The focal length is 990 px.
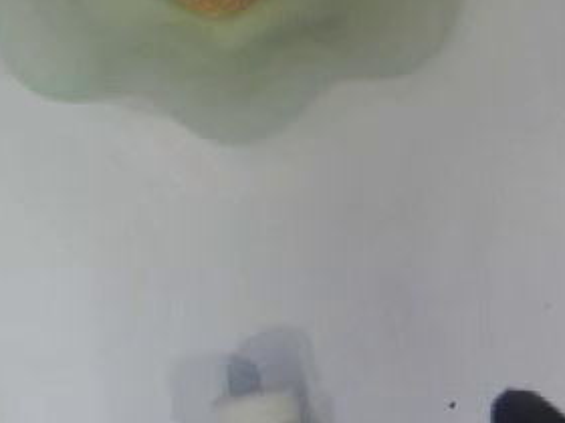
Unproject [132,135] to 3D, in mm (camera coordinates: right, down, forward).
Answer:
(-61, -31, 396)

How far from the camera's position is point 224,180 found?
1.304 ft

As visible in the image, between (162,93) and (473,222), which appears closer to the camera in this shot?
(162,93)

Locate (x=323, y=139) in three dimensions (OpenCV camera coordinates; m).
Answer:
(0.017, -0.029, 0.402)

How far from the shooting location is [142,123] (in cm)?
39.7

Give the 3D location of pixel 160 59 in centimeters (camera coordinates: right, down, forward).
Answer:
(-4.7, -5.9, 38.2)

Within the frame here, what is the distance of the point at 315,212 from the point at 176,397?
0.302 ft

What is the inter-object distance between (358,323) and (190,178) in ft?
0.29

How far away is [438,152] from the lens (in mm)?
406

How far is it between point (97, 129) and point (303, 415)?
14.0 centimetres

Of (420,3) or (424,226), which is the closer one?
(420,3)

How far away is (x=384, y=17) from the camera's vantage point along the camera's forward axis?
0.38 meters

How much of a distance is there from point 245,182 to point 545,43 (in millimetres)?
136

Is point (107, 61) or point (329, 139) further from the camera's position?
point (329, 139)

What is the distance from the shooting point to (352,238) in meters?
0.40

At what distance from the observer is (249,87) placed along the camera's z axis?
1.229ft

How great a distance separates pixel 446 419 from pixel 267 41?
166 mm

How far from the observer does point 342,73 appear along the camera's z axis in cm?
36.4

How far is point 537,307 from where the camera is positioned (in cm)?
40.3

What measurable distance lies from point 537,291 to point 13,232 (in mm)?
210

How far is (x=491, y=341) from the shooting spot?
400 millimetres
